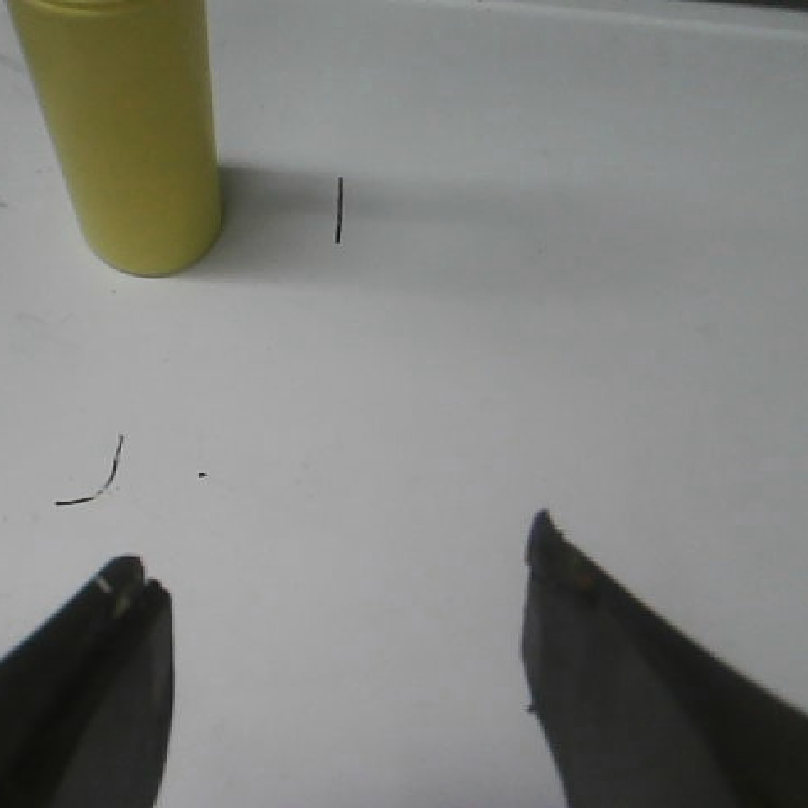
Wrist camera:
| the bottle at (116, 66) in-plane fingertip correction | 7.1 centimetres left, 7.2 centimetres up. |
| forward distance from the fingertips along the gripper's axis to the bottle | 18.4 centimetres. |
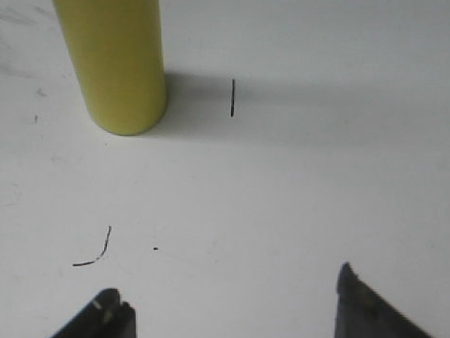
| the bottle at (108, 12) in-plane fingertip correction | 6.9 centimetres left, 7.1 centimetres up. |
| forward distance from the fingertips along the gripper's axis to the bottle | 18.3 centimetres. |
